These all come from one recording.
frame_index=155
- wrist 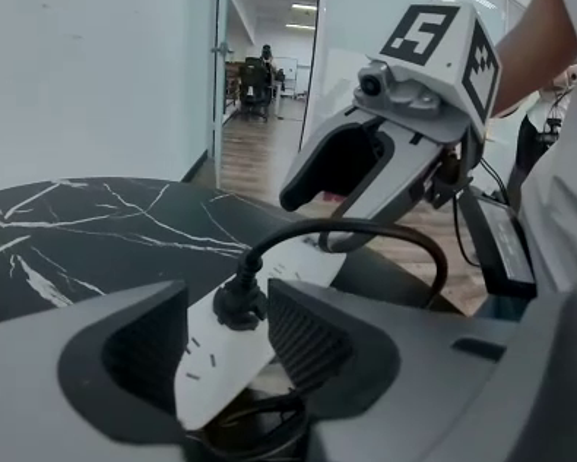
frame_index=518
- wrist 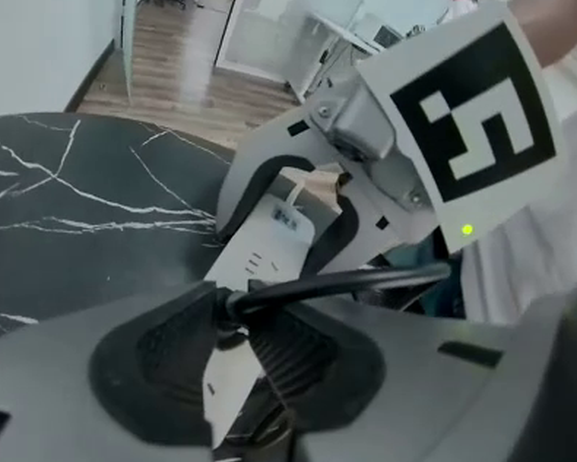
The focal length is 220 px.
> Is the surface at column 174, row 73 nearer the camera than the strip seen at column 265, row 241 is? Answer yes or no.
no
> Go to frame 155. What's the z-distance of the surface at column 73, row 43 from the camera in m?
0.251 m
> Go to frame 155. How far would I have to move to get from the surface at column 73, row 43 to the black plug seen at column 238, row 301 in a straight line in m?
0.727 m
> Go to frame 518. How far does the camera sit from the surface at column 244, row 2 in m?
1.083 m
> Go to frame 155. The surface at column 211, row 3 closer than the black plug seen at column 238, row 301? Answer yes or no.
no
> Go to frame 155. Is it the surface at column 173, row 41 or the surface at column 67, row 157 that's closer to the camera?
the surface at column 67, row 157
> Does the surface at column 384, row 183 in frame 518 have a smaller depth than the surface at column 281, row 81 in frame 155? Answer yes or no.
yes
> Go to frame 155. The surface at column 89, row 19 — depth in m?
0.259 m
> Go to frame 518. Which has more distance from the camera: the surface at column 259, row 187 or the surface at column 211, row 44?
the surface at column 211, row 44
